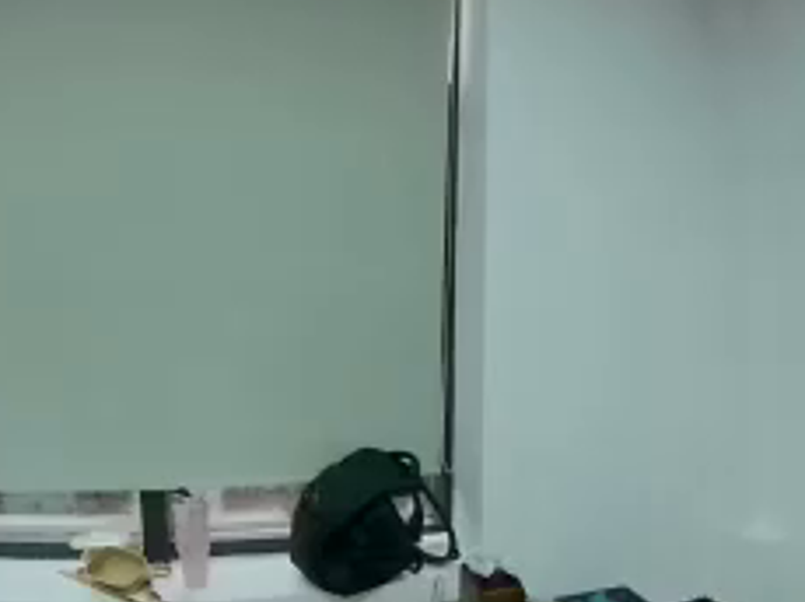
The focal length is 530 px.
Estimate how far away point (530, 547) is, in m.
1.536
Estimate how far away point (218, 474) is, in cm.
143.1
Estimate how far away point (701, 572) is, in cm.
179.8
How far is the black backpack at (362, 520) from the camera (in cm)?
143.0
